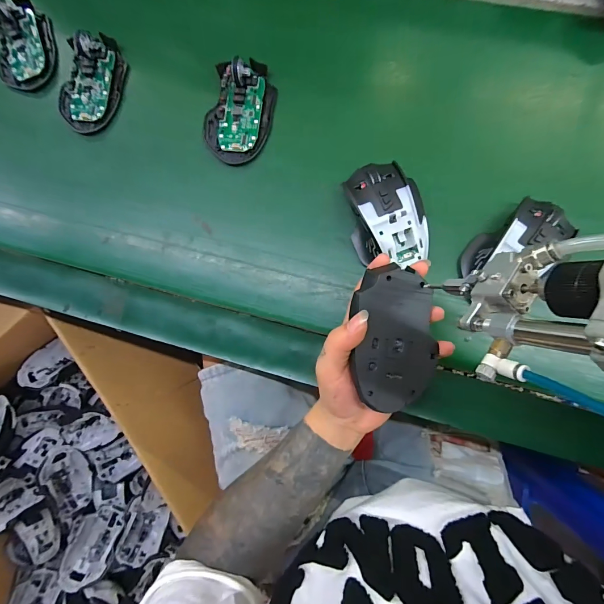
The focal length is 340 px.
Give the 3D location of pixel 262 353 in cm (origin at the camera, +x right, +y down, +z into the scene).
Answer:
(-4.0, 5.4, 34.3)

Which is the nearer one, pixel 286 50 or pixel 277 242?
pixel 277 242

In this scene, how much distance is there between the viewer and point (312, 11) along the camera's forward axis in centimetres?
48.3

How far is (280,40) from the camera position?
0.507 m

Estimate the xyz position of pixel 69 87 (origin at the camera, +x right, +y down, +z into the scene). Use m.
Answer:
(-0.273, -0.252, 0.410)

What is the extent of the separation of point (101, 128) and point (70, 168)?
59 mm

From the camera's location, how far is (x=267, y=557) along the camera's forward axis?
12.43 inches

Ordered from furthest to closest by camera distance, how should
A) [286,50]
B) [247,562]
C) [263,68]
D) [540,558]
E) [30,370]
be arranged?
[30,370] → [286,50] → [263,68] → [247,562] → [540,558]

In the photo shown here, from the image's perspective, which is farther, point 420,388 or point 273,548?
point 273,548

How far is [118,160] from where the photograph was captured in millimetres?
407

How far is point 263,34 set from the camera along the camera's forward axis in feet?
1.651

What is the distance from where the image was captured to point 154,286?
379mm

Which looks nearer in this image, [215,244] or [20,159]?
[215,244]

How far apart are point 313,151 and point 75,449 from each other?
26.59 inches

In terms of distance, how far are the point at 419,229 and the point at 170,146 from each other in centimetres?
30.8

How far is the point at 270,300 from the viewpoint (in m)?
0.359

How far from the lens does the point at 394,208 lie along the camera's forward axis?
1.041 ft

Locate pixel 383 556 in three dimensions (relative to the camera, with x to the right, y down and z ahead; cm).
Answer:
(6.9, 21.2, 27.3)

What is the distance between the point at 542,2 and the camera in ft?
1.204

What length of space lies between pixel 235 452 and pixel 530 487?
0.779 m

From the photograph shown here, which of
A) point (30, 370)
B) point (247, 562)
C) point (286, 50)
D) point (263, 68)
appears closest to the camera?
point (247, 562)

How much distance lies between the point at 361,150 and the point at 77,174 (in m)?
0.412

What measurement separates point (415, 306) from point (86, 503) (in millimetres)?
684
